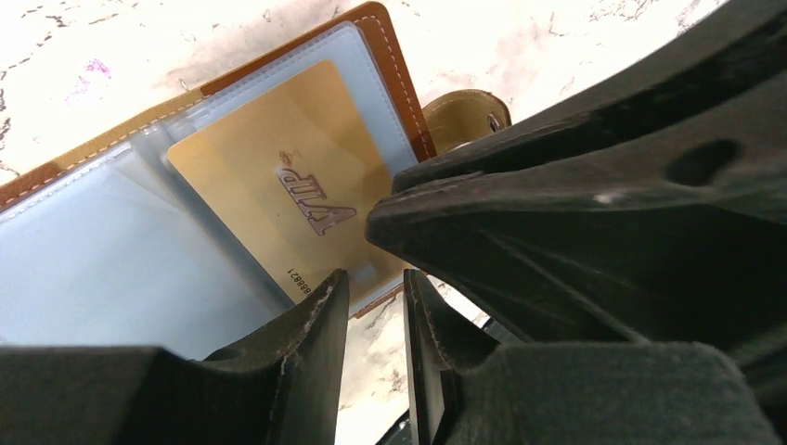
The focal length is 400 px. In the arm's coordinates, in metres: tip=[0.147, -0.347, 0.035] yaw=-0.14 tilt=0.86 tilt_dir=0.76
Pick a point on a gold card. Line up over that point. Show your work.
Gold card: pixel (282, 166)
Going straight down, the gripper lands at: (373, 275)
Gap right in the picture ≈ -0.033 m
Gap up in the picture ≈ 0.043 m
Picture right, in the arm's axes = (cos(yaw), sin(yaw)) = (cos(-0.14), sin(-0.14)) = (0.990, -0.140)
Picture up, in the arm's axes = (-sin(yaw), cos(yaw)) = (0.140, 0.990)
Move = gap right × picture right + gap up × picture up = -0.033 × (0.990, -0.140) + 0.043 × (0.140, 0.990) = (-0.027, 0.047) m
Target = tip + move = (0.147, -0.347) + (-0.027, 0.047) = (0.120, -0.300) m
Length of the move = √((-0.027)² + 0.047²) = 0.054 m
Lined up to begin with (within 0.02 m)? 0.054 ≥ 0.02, so no
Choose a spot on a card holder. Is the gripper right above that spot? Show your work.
Card holder: pixel (129, 271)
Going straight down, the gripper lands at: (373, 275)
Gap right in the picture ≈ -0.075 m
Gap up in the picture ≈ 0.016 m
Picture right, in the arm's axes = (cos(yaw), sin(yaw)) = (cos(-0.14), sin(-0.14)) = (0.990, -0.140)
Picture up, in the arm's axes = (-sin(yaw), cos(yaw)) = (0.140, 0.990)
Move = gap right × picture right + gap up × picture up = -0.075 × (0.990, -0.140) + 0.016 × (0.140, 0.990) = (-0.072, 0.026) m
Target = tip + move = (0.147, -0.347) + (-0.072, 0.026) = (0.075, -0.321) m
Length of the move = √((-0.072)² + 0.026²) = 0.077 m
Lined up (within 0.02 m)? 0.077 ≥ 0.02, so no
